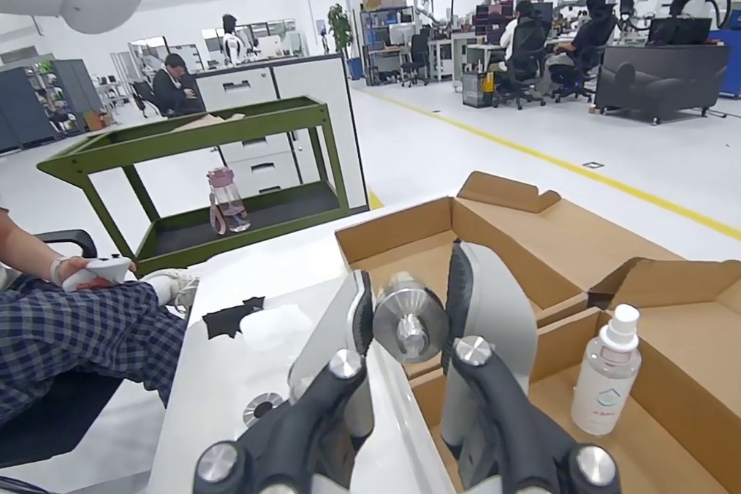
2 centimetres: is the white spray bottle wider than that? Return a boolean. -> true
